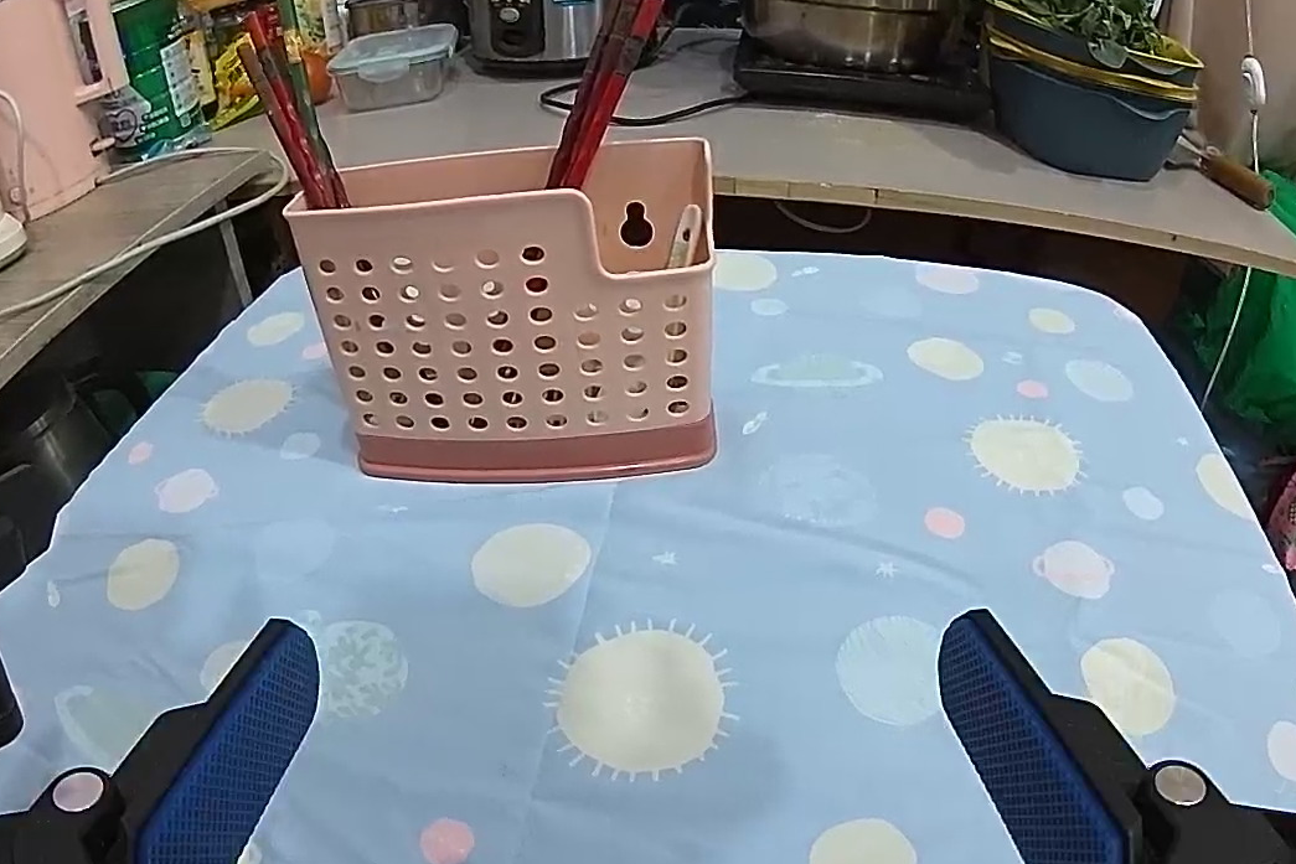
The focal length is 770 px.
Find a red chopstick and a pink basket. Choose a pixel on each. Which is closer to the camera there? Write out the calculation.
Red chopstick: at (650, 8), depth ≈ 29.7 cm
Pink basket: at (512, 326), depth ≈ 32.9 cm
Depths: 29.7 < 32.9
Closer: red chopstick
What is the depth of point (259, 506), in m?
0.369
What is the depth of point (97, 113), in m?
0.646
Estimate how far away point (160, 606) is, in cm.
31.3
